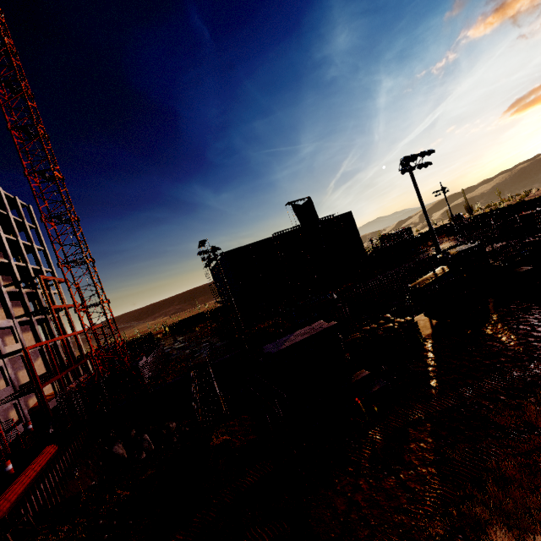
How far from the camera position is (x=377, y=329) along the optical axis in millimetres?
16844

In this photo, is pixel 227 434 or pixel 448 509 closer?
pixel 448 509

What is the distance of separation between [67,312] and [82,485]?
25570 mm

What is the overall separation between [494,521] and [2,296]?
44.9 m

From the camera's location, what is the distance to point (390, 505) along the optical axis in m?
7.24

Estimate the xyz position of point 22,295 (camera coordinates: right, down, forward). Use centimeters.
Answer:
(-3279, 330, 3575)

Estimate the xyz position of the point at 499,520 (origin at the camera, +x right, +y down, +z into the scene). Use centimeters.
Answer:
(498, 544, 589)

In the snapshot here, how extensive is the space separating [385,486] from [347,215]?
44.9m

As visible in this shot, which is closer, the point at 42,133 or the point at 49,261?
the point at 42,133

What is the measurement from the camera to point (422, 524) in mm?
6520

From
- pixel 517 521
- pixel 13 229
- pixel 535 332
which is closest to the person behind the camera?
pixel 517 521

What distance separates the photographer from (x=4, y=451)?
2100 cm

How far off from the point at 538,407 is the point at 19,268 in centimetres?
5493

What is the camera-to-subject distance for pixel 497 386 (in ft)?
33.1

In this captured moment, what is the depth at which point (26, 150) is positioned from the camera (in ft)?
98.8

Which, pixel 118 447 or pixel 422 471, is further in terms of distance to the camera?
pixel 118 447

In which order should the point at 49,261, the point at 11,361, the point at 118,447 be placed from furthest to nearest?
1. the point at 49,261
2. the point at 11,361
3. the point at 118,447

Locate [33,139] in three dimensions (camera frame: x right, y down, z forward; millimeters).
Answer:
(-25407, -14085, 28984)

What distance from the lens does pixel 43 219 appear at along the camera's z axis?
27984 millimetres

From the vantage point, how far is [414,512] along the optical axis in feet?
22.4

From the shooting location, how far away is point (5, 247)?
35.7 m

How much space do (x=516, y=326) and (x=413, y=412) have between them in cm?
829

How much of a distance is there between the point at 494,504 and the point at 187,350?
3749cm
